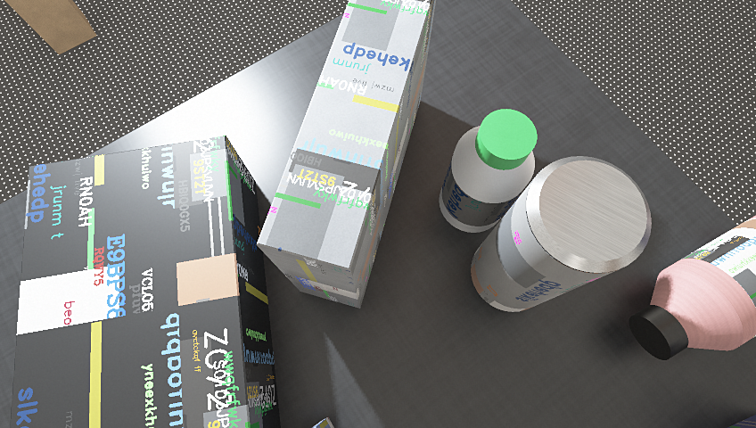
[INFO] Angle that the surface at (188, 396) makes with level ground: 0 degrees
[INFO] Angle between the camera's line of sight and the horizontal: 71 degrees
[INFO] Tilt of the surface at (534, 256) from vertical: 0 degrees
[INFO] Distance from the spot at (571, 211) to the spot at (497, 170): 6.4 cm
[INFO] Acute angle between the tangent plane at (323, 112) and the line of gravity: 90 degrees
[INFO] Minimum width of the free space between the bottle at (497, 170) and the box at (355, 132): 3.3 cm
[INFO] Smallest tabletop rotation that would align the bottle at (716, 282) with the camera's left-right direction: 28 degrees
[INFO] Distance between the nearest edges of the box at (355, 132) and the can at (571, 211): 6.5 cm
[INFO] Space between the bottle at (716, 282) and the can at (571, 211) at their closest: 4.7 cm
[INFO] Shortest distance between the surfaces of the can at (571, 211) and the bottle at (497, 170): 0.8 cm
